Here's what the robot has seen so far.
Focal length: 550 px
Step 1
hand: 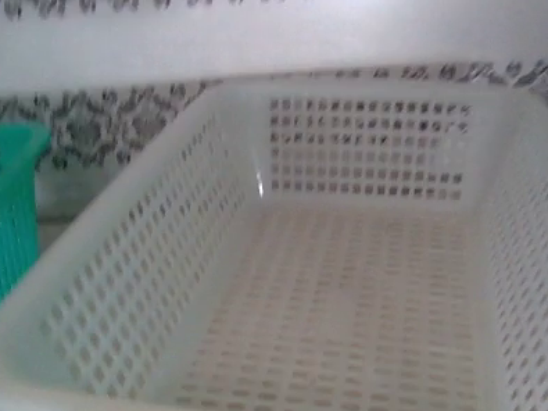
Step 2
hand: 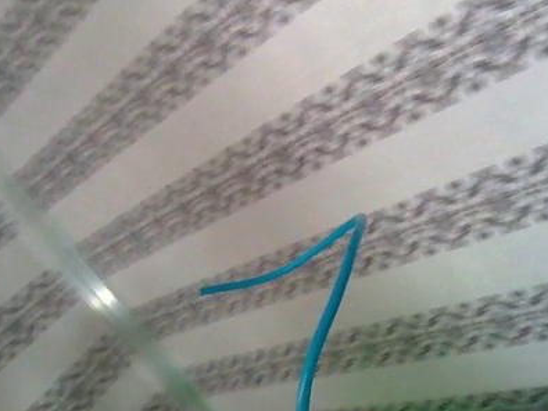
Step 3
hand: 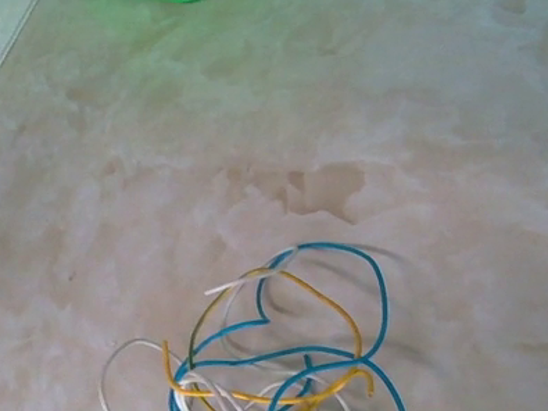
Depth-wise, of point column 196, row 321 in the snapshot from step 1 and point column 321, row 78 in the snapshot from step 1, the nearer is point column 196, row 321 in the snapshot from step 1.
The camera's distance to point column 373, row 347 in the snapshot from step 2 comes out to 0.67 m.
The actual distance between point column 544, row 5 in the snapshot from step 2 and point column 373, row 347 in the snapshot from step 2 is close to 0.43 m.
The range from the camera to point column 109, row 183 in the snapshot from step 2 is 0.75 m.
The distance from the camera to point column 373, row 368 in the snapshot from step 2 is 0.69 m.
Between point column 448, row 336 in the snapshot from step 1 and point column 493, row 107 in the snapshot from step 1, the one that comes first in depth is point column 448, row 336 in the snapshot from step 1.
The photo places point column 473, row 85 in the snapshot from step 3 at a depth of 0.22 m.
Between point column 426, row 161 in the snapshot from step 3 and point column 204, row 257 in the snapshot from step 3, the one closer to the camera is point column 426, row 161 in the snapshot from step 3.
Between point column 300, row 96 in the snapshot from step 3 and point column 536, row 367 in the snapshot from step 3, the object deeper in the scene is point column 300, row 96 in the snapshot from step 3.
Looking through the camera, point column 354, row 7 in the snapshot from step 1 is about 0.46 m away.
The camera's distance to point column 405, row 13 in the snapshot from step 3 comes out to 0.26 m.
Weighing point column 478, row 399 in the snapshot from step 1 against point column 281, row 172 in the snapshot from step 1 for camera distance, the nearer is point column 478, row 399 in the snapshot from step 1.
